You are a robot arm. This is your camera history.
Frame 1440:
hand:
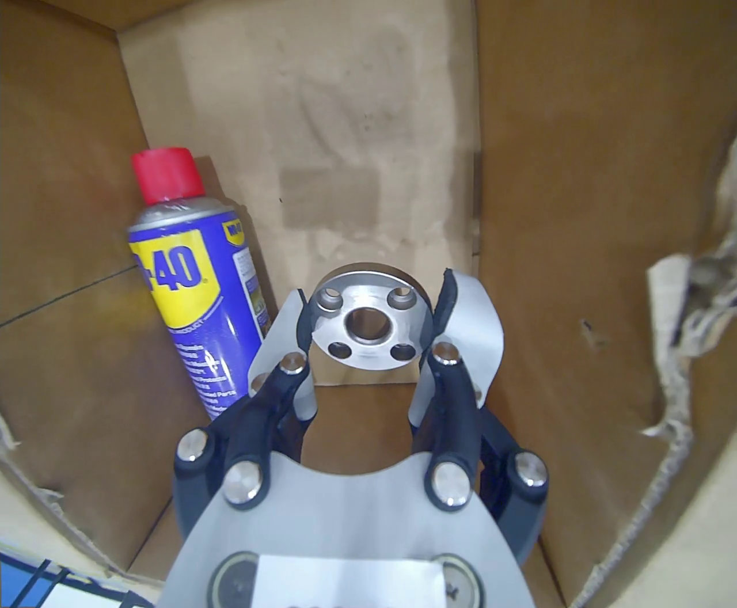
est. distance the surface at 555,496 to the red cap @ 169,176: 24.6 cm
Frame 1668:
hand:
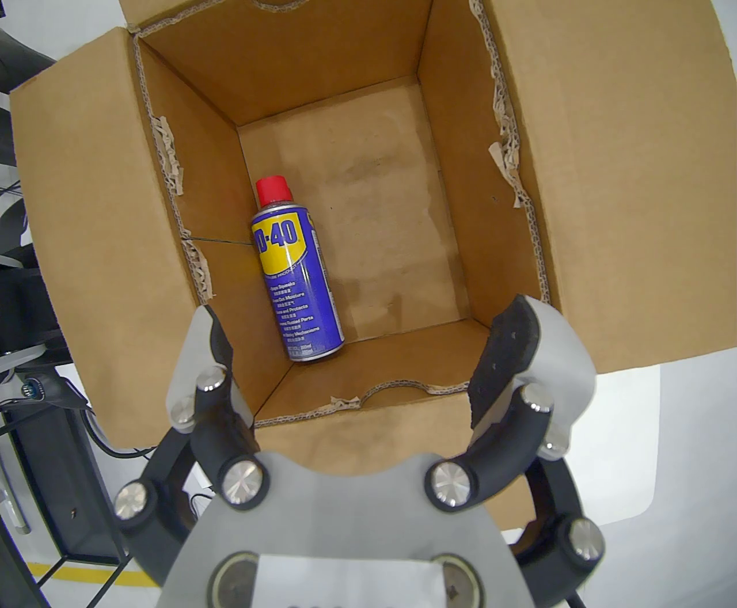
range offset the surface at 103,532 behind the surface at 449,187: 62.1 cm
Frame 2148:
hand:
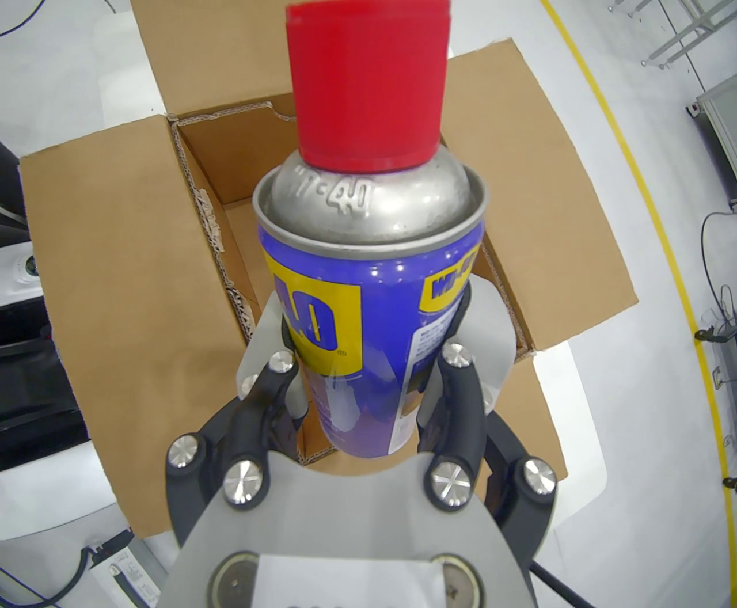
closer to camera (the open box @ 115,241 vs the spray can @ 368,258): the spray can
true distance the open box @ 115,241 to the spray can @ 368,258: 22.0 cm
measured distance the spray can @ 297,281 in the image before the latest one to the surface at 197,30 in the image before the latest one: 20.3 cm
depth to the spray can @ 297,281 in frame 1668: 27.4 cm
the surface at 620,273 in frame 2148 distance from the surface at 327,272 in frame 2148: 32.5 cm
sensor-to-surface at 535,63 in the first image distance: 8.8 cm
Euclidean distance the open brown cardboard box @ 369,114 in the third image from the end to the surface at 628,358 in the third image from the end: 16.8 cm
